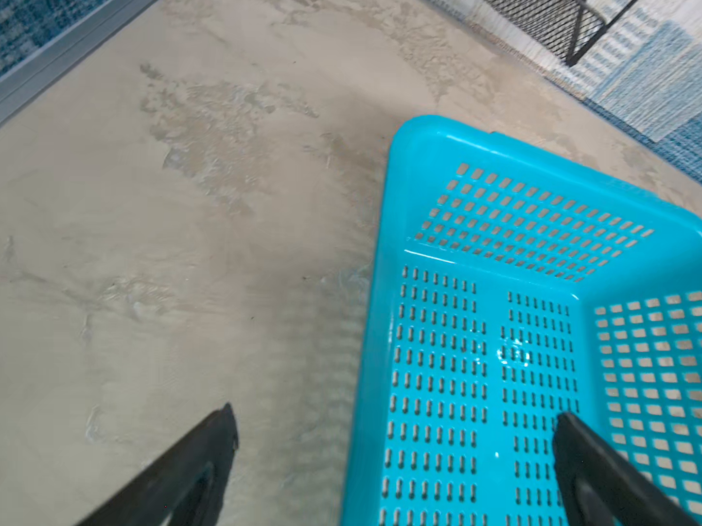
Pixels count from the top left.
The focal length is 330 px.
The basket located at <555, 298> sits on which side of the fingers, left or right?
Right
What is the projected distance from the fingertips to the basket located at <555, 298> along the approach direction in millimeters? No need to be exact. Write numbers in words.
One hundred eighty-five millimetres
